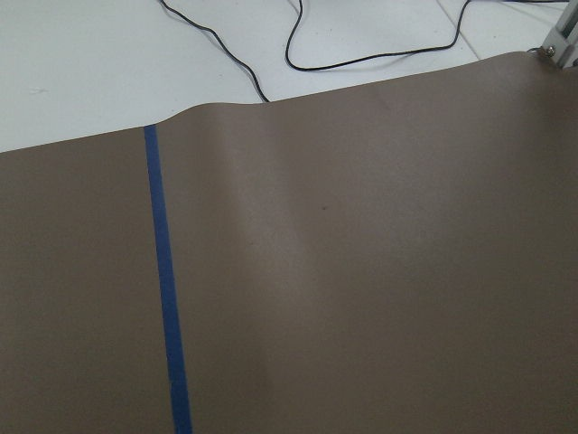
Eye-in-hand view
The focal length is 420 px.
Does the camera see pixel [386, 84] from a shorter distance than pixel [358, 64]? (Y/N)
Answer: Y
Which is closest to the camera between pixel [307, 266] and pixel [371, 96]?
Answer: pixel [307, 266]
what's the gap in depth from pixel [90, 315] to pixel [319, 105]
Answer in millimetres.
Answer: 93 millimeters
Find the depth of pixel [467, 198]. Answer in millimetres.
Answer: 316 millimeters
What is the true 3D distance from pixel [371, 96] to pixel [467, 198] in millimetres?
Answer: 124 millimeters
